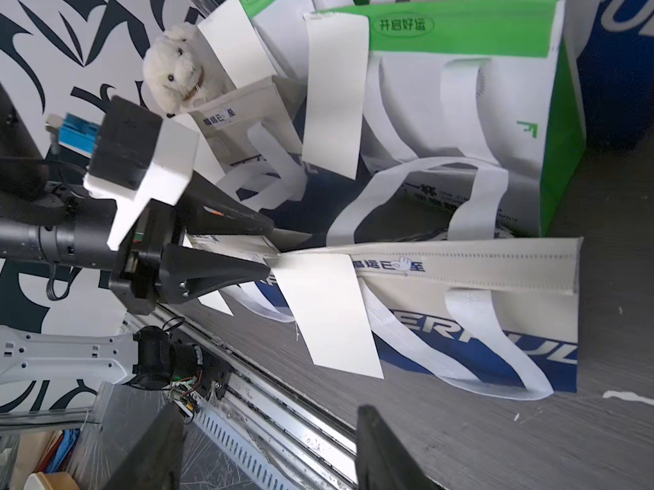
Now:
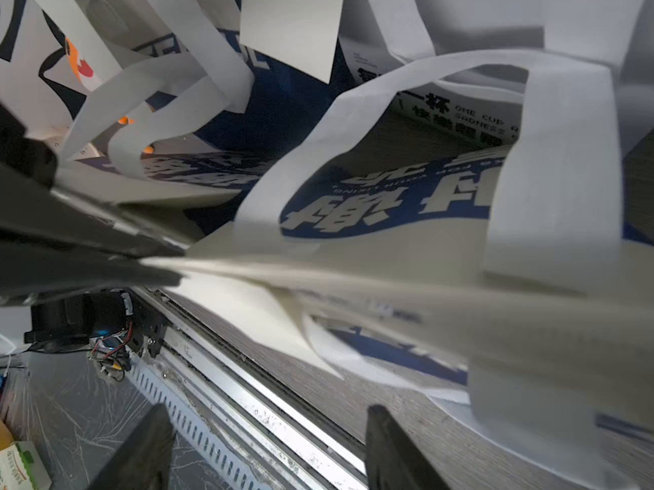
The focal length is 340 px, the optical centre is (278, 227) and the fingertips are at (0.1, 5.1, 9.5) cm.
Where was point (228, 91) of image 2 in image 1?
[292, 186]
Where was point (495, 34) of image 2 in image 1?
[442, 150]
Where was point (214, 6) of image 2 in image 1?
[287, 143]
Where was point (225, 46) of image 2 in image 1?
[292, 161]
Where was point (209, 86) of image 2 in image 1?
[280, 184]
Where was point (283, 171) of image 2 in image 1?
[350, 212]
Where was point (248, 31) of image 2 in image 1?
[307, 151]
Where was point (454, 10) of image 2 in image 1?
[421, 139]
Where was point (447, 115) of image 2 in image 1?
[436, 197]
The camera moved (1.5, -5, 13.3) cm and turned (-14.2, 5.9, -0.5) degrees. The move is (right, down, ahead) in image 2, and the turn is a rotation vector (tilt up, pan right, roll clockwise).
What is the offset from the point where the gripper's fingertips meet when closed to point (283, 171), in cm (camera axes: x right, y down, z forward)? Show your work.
Same point in image 1: (350, 212)
Lens distortion: small, but non-square pixels can throw off triangulation
Depth by eye ~ 14.9 cm
Right of the camera ~ 0.2 cm
Down from the camera ~ -2.3 cm
Offset = (right, down, depth) - fingertips = (0.2, -2.3, 14.9) - (0.1, 5.1, 9.5) = (0.1, -7.4, 5.4) cm
Between the fingers? no
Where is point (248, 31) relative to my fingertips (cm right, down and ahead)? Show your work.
Same point in image 1: (307, 151)
Lens distortion: small, but non-square pixels can throw off triangulation
Depth by eye ~ 21.5 cm
Right of the camera ~ -1.9 cm
Down from the camera ~ -11.6 cm
Offset = (right, down, depth) - fingertips = (-1.9, -11.6, 21.5) - (0.1, 5.1, 9.5) = (-2.0, -16.7, 12.0) cm
Between the fingers? no
